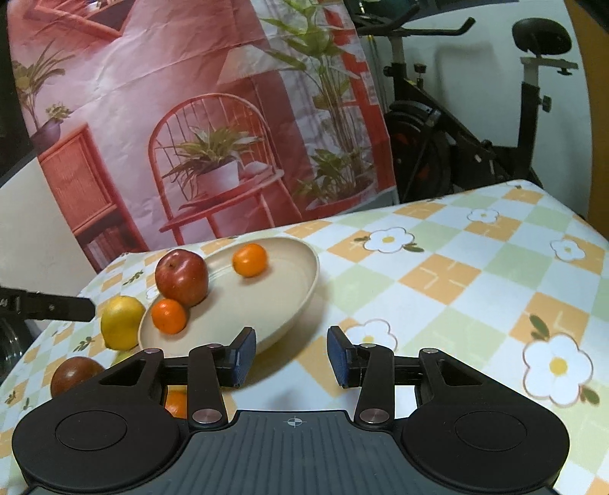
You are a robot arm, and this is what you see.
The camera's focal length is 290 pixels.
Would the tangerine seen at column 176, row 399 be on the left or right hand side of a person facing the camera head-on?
right
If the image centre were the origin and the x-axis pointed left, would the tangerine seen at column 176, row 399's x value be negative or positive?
positive
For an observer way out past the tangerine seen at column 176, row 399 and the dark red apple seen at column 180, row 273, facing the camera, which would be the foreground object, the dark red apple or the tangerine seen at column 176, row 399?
the dark red apple
